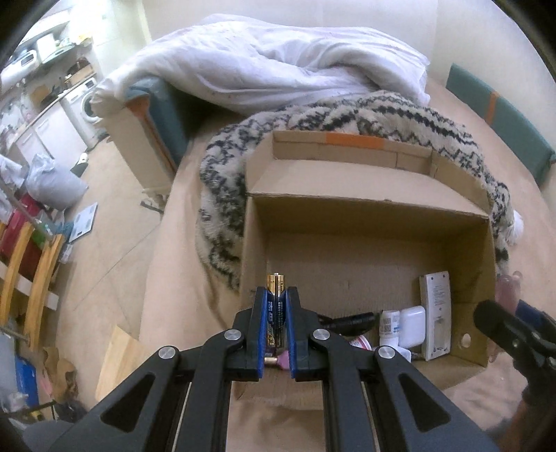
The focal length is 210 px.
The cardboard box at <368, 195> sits 18.2 cm from the camera.
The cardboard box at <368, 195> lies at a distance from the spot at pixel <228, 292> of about 21.4 cm.
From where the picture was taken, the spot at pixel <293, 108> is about 40.2 cm away.
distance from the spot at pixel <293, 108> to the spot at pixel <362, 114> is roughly 14.8 cm
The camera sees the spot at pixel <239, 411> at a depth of 19.5 cm.
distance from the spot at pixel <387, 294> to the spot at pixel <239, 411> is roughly 24.1 cm
